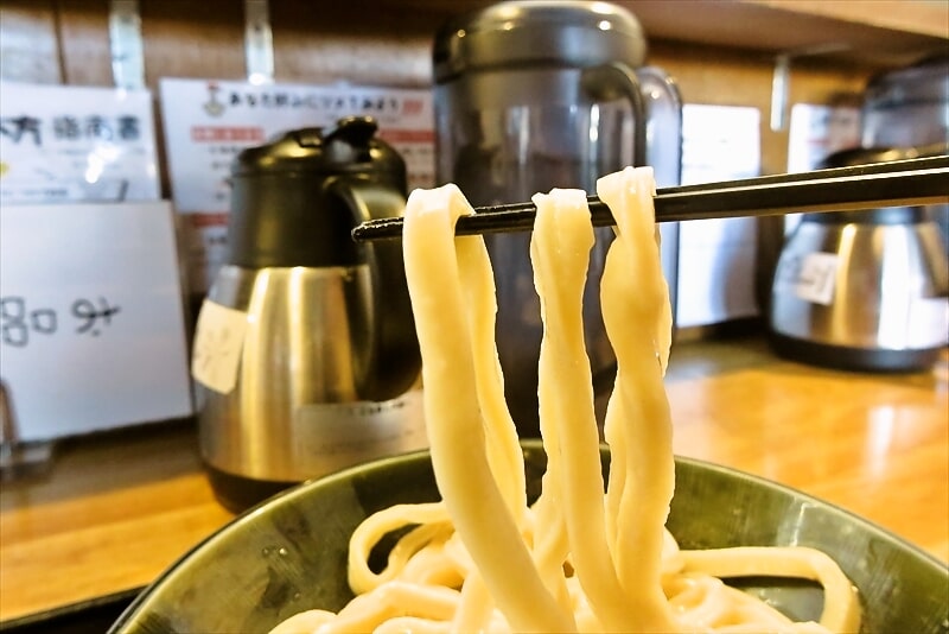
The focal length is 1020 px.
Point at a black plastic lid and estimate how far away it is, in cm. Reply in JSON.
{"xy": [306, 195], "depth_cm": 54.5}
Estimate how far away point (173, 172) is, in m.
0.68
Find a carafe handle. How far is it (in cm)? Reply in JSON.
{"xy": [386, 292], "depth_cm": 52.4}
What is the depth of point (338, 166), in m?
0.54
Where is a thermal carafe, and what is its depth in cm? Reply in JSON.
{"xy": [306, 317], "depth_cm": 55.3}
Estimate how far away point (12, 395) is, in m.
0.63
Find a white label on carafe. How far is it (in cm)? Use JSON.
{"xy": [358, 431], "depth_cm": 57.0}
